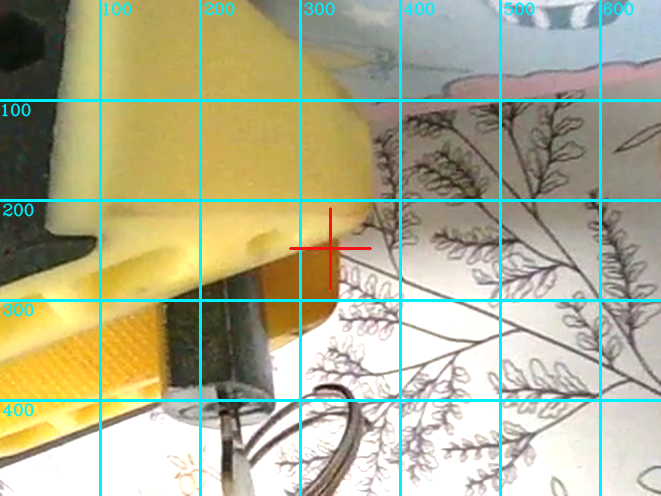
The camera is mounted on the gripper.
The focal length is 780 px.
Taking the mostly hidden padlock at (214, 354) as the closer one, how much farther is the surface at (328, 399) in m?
0.081
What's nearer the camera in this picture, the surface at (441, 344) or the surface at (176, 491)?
surface at (441, 344)
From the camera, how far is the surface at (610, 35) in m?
0.088
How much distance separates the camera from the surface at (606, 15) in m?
0.084
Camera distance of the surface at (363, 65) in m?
0.104
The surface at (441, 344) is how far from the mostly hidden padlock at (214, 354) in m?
0.076
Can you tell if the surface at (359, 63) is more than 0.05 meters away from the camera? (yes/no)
yes
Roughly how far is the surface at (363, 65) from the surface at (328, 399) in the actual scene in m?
0.085
